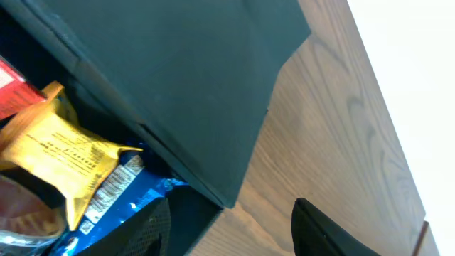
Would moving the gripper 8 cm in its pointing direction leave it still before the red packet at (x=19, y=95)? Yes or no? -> No
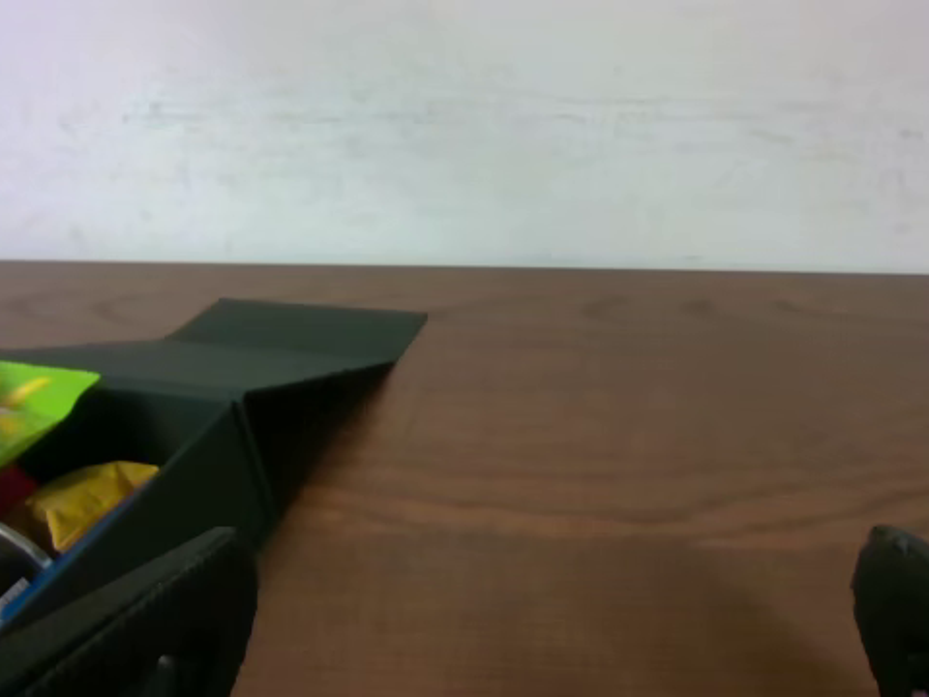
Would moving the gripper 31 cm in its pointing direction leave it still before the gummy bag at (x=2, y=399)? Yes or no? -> No
